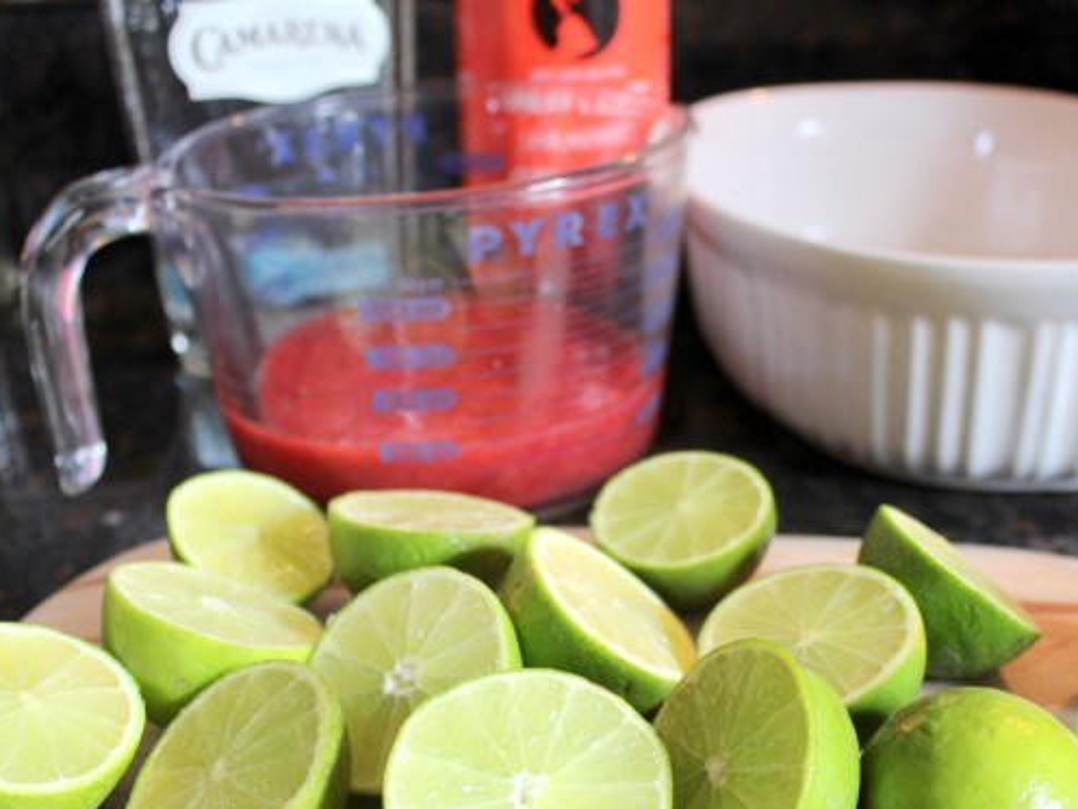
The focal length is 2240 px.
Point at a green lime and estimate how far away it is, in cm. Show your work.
Location: (408, 656)
Edges: (343, 718), (480, 582)
Span in the image = sqrt((480 - 343)^2 + (718 - 582)^2) = 193 px
True span: about 4.8 cm
Distance = focal length * true span / span in the image = 2240 * 4.8 / 193 = 55.7 cm
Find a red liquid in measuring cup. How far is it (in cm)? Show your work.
Location: (452, 402)
Edges: (222, 406), (660, 393)
Span in the image = sqrt((660 - 222)^2 + (406 - 393)^2) = 438 px
True span: about 12.8 cm
Distance = focal length * true span / span in the image = 2240 * 12.8 / 438 = 65.5 cm
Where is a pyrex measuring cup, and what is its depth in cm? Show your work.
Location: (395, 287)
Edges: (24, 293), (675, 280)
Span in the image = sqrt((675 - 24)^2 + (293 - 280)^2) = 651 px
True span: about 19.1 cm
Distance = focal length * true span / span in the image = 2240 * 19.1 / 651 = 65.7 cm
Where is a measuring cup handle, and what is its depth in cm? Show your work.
Location: (66, 315)
Edges: (61, 484), (92, 176)
Span in the image = sqrt((92 - 61)^2 + (484 - 176)^2) = 310 px
True span: about 8.9 cm
Distance = focal length * true span / span in the image = 2240 * 8.9 / 310 = 64.3 cm
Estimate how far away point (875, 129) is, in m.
0.784
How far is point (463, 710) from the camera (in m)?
0.518
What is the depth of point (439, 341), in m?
0.648
